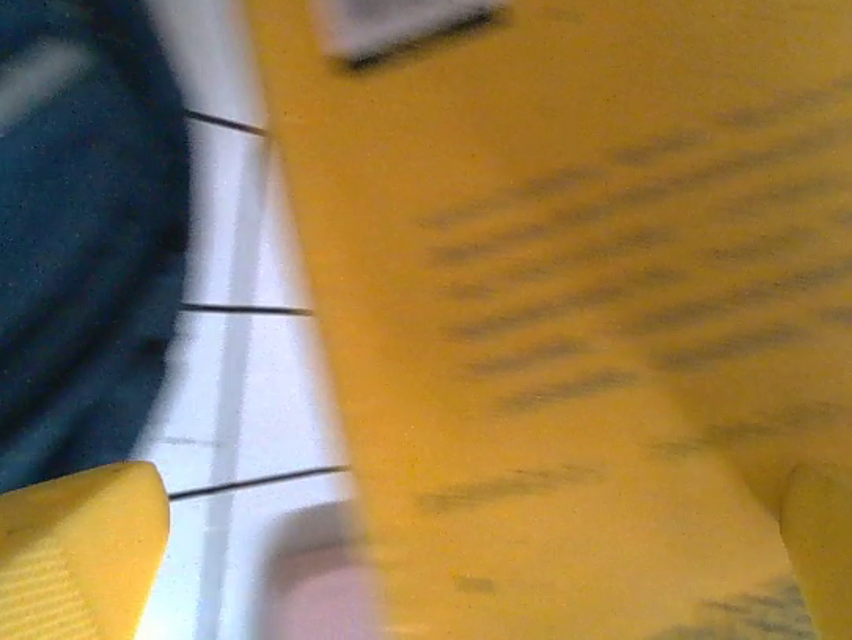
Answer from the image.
### In comparison to the navy fabric at (76, 200), how is the yellow cover at (634, 231) placed relative to the camera: closer or farther?
1. farther
2. closer
2. closer

### To get the navy fabric at (76, 200) over to the yellow cover at (634, 231), would it have to go right or left in the image?
1. left
2. right
2. right

